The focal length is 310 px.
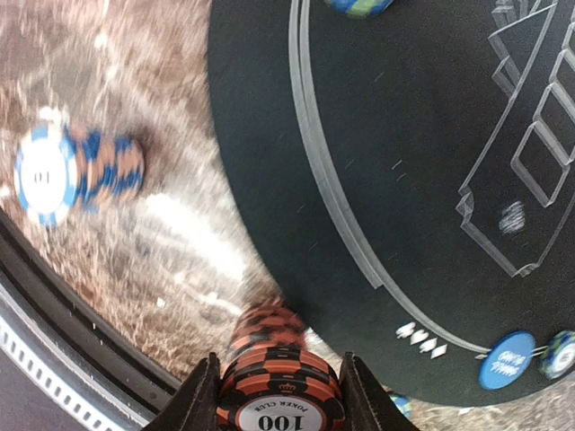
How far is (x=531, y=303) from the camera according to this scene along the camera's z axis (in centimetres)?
15.7

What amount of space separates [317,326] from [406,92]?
13.4 centimetres

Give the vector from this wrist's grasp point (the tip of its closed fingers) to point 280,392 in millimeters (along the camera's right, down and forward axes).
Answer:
(0, -3, -17)

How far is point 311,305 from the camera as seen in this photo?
6.32 inches

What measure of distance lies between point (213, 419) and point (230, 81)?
145 millimetres

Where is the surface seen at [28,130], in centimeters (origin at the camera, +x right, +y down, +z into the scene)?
(-16.6, -5.6, 15.1)

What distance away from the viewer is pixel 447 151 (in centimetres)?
14.4

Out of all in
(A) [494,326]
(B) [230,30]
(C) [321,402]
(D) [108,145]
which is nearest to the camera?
(C) [321,402]

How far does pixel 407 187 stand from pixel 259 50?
10.2 centimetres

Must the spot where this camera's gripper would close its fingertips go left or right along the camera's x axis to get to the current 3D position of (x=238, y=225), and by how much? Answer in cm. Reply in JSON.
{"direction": "left", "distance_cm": 2.1}

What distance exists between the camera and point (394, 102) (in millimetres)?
141

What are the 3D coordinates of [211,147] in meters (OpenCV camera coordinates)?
(-0.034, -0.034, 0.150)

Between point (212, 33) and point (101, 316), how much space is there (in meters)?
0.181

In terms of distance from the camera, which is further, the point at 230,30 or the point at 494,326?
the point at 494,326

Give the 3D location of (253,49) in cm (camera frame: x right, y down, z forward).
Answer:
(-1.3, -8.4, 13.9)

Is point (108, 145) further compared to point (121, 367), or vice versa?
point (121, 367)

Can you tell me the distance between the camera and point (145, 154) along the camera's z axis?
0.152 m

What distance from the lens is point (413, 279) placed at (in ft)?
0.512

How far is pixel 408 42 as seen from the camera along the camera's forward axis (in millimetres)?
135

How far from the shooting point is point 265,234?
155mm

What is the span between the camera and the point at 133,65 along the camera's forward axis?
5.65 inches

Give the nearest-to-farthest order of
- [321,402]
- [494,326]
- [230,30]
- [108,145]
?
1. [321,402]
2. [108,145]
3. [230,30]
4. [494,326]

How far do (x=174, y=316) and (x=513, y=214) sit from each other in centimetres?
21.1

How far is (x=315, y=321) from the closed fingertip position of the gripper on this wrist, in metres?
0.071

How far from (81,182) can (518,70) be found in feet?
0.773

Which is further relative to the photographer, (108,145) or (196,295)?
(196,295)

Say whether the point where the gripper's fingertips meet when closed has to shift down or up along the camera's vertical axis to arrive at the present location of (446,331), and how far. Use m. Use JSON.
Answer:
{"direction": "down", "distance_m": 0.019}
